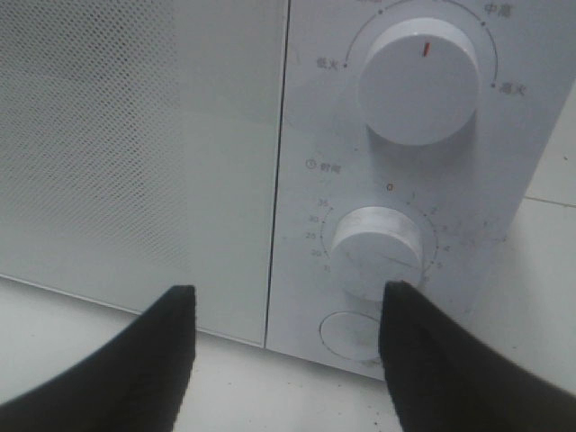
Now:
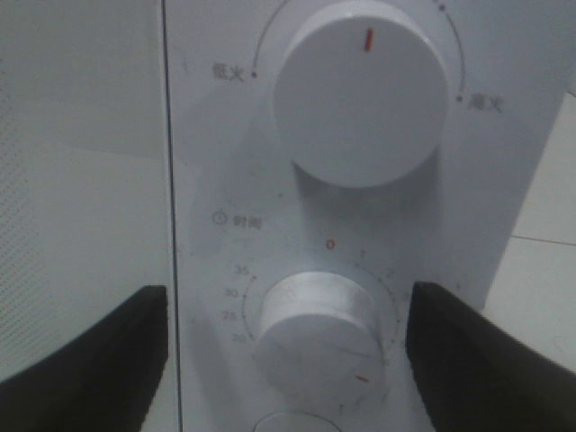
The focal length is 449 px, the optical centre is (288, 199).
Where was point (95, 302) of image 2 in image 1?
[217, 220]
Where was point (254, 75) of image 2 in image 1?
[345, 65]
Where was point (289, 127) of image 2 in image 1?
[368, 104]
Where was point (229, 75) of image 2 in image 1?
[328, 65]
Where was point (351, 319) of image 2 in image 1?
[400, 238]
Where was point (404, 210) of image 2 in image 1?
[446, 164]
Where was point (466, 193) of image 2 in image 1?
[493, 154]
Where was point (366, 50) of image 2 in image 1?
[424, 56]
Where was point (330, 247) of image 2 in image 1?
[390, 189]
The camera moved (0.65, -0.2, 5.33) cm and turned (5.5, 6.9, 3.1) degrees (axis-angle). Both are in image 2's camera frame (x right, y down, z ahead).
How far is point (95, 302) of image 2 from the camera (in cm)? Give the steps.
Match in image 1: (217, 220)
Lens distortion: small
Corrected for the turn = (217, 220) rotated by (-5.5, -6.9, -3.1) degrees = (162, 270)
Disparity in x = 162 - 95 = 67 px
Pixels from centre = 162 - 288 = -126 px
Depth = (focal length × move right - pixels from centre × move ahead) / disparity = (449 × 0.65 - (-126) × 5.33) / 67 = (291.85 - (-671.58)) / 67 = 963.43 / 67 = 14.4 cm
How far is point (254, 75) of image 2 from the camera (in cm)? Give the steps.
Match in image 1: (345, 65)
Lens distortion: small
Corrected for the turn = (345, 65) rotated by (-5.5, -6.9, -3.1) degrees = (284, 110)
Disparity in y = 110 - 75 = 35 px
Pixels from centre = 110 - 199 = -89 px
Depth = (focal length × move down - pixels from centre × move ahead) / disparity = (449 × (-0.2) - (-89) × 5.33) / 35 = (-89.8 - (-474.37)) / 35 = 384.57 / 35 = 11.0 cm
